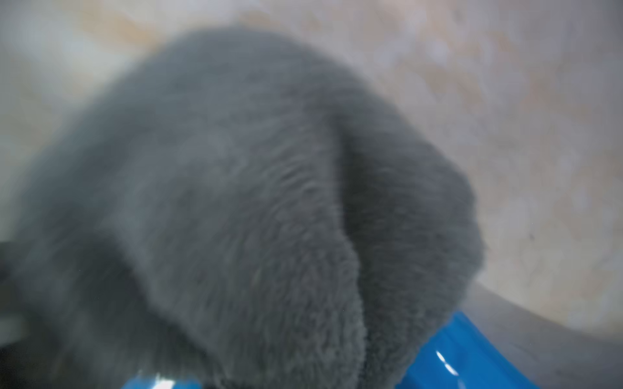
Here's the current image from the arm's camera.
Range to point column 113, row 60? That's 83 mm.
Let me know the depth of point column 97, row 24. 80 mm.
Could you tell me how far apart point column 97, row 24 and point column 227, row 13 really are? I get 50 mm.
